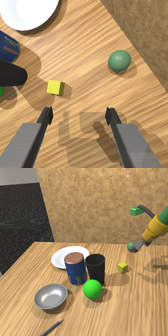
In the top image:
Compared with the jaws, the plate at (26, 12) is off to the left.
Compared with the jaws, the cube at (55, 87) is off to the left.
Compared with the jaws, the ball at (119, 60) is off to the right.
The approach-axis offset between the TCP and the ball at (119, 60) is 6.9 cm.
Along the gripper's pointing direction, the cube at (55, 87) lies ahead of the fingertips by 7.5 cm.
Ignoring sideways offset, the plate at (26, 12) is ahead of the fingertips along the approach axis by 21.5 cm.
